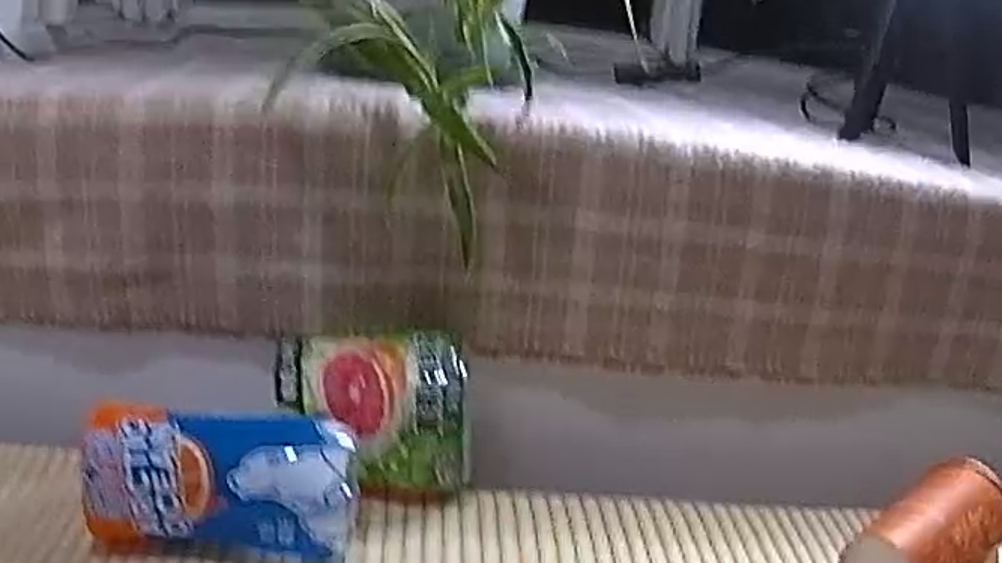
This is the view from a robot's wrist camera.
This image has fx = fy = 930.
To move the blue bottle at pixel (218,484) farther from the frame's centre, would a left or right pan of the camera help?
right
If a scanner bar swept this photo starting at its right side, which would it pass over sooner, the blue bottle at pixel (218,484) or the grapefruit-label bottle at pixel (377,410)?
the grapefruit-label bottle
